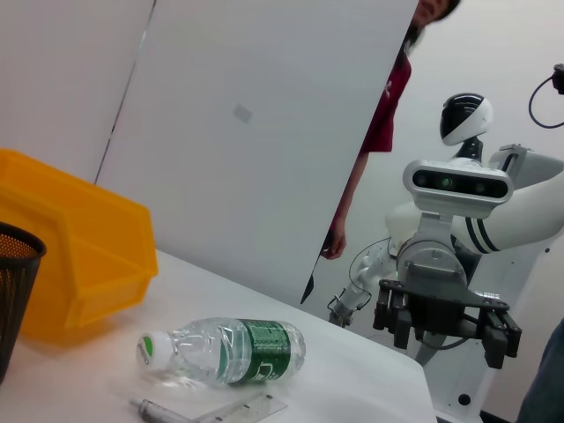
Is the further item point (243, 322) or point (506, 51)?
point (506, 51)

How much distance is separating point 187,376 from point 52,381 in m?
0.11

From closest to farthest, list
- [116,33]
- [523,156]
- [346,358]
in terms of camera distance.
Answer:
[346,358] → [116,33] → [523,156]

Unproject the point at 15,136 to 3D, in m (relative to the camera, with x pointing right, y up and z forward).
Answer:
(-0.319, 0.095, 0.663)

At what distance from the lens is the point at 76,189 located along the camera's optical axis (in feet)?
1.88

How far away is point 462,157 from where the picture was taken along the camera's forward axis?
2.09 meters

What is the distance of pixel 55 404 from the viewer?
393 millimetres

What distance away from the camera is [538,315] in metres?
2.43

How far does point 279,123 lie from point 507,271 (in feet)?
4.84

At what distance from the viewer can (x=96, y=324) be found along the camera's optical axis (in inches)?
21.28

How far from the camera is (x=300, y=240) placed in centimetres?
89.0

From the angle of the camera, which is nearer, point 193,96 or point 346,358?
point 346,358

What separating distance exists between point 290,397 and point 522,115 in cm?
213.3

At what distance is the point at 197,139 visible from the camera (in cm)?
89.1

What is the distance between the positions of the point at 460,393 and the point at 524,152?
3.050ft

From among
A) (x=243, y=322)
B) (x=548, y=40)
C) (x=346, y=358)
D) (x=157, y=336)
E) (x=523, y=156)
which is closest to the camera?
(x=157, y=336)

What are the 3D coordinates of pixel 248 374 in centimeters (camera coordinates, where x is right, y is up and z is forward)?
(-2.5, -15.1, 50.5)

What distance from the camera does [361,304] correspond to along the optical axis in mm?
2112

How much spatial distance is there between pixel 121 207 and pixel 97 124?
0.34m

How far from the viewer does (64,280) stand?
443 millimetres

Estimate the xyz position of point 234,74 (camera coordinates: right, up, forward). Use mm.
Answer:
(-67, 227, 876)

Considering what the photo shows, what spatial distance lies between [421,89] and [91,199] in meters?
2.01

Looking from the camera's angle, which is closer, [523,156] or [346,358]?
[346,358]
